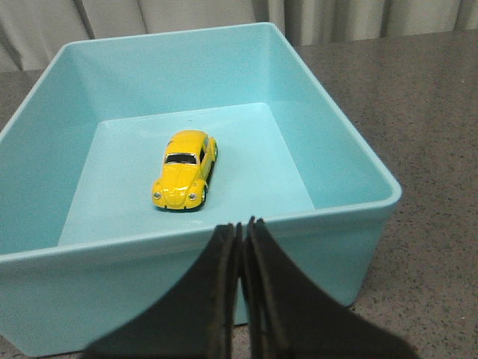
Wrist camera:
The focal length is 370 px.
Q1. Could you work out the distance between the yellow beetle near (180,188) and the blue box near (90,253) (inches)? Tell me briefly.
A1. Somewhere around 5.8 inches.

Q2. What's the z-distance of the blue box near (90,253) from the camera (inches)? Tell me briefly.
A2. 6.9 inches from the camera.

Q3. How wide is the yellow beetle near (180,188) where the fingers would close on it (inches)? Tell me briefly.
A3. Something like 1.7 inches.

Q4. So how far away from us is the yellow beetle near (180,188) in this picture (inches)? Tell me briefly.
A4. I'd say 12.5 inches.

